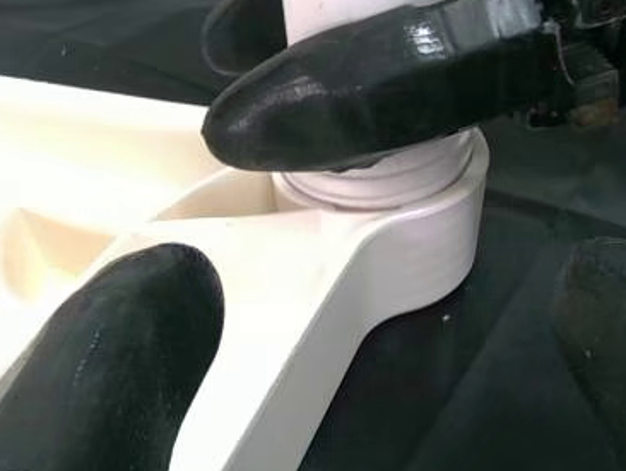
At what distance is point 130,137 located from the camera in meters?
0.195

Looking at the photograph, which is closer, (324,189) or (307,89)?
(307,89)

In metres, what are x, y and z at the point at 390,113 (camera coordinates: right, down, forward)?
(0.014, -0.022, 0.124)

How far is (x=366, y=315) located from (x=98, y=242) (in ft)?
0.217

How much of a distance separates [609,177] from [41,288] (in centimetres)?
15.7

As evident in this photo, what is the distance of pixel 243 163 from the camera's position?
5.69 inches

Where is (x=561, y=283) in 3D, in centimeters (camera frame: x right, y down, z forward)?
(3.6, 0.7, 9.8)

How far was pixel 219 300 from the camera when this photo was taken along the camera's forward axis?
0.100m

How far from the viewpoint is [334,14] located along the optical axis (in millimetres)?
135

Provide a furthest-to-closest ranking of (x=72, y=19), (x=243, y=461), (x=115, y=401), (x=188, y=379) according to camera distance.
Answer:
(x=72, y=19) → (x=243, y=461) → (x=188, y=379) → (x=115, y=401)

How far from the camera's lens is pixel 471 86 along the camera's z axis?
4.81 inches

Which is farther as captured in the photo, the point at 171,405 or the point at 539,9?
the point at 539,9

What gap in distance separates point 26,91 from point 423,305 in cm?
12.9

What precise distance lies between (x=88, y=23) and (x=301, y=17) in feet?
0.618

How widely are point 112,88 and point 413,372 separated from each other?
0.525 ft

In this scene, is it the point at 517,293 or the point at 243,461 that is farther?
the point at 517,293

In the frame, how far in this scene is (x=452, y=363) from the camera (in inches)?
6.28

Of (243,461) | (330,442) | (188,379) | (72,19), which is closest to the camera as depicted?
(188,379)

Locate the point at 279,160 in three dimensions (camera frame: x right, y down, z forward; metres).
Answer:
(-0.006, -0.015, 0.138)

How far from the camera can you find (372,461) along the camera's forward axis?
144mm

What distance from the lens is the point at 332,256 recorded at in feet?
0.485

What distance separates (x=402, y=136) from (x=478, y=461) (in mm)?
68

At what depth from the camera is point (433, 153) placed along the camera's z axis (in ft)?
0.479
